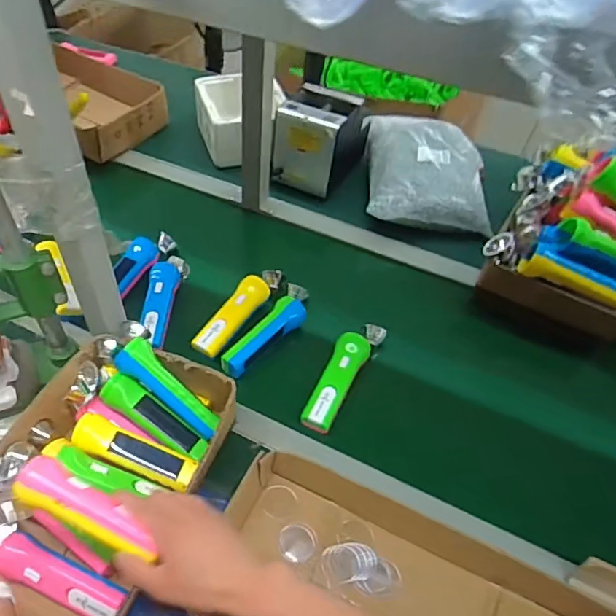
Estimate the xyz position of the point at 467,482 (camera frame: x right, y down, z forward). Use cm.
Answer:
(31.0, 35.0, 102.8)

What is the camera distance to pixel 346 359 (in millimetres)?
749

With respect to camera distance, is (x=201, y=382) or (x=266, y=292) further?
(x=266, y=292)

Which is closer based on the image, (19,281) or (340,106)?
(19,281)

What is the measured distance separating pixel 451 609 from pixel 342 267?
0.64 m

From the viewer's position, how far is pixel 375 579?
0.58m

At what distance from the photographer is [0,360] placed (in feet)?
2.10

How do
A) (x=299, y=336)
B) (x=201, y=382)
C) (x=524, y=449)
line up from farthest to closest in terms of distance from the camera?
(x=524, y=449)
(x=299, y=336)
(x=201, y=382)

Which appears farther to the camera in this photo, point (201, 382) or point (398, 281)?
point (398, 281)

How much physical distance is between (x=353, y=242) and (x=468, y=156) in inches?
9.72

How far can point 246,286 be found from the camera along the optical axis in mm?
814

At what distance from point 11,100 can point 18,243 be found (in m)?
0.16

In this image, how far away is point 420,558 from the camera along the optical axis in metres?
0.61

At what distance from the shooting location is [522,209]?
3.059ft

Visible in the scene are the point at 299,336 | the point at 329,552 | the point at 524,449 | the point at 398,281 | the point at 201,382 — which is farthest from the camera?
the point at 398,281

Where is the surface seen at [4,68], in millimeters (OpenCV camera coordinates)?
(-261, -203, 438)

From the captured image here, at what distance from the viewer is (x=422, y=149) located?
1.02 m

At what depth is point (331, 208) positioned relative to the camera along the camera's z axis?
3.452 feet

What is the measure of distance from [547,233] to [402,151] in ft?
1.05

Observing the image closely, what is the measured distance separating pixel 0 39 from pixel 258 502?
536 mm

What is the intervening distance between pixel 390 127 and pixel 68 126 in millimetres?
719

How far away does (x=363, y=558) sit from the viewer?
0.59 meters

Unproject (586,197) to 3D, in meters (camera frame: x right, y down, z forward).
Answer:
(0.412, -0.158, 0.878)
